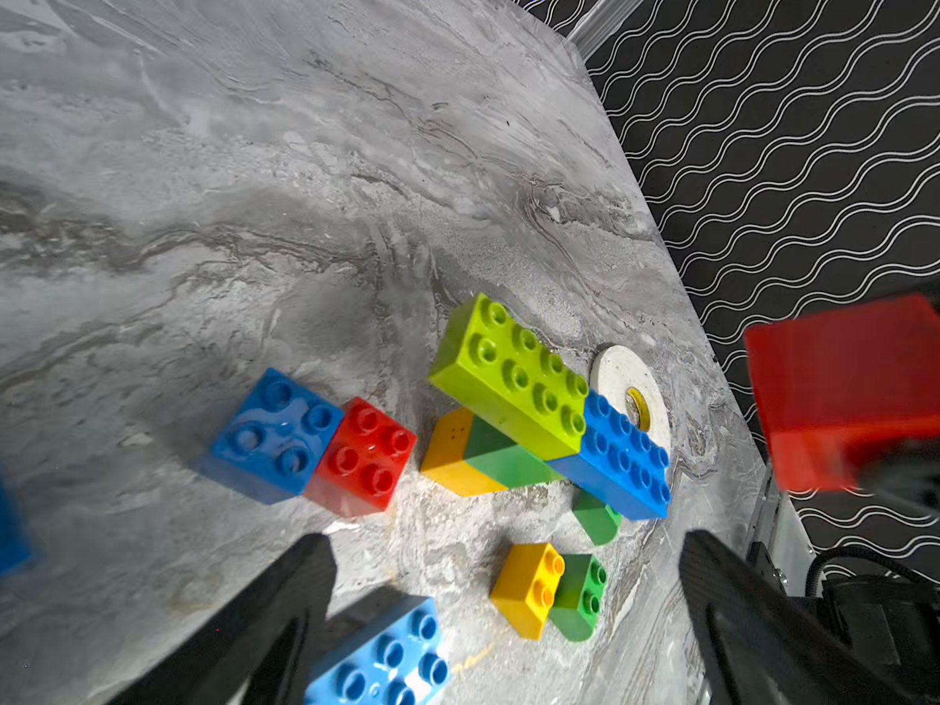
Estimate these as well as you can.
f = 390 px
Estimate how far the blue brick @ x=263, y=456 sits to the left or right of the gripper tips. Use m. left 0.083
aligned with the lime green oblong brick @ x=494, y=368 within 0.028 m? Yes
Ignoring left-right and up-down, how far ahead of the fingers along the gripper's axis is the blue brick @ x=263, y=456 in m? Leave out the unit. 0.039
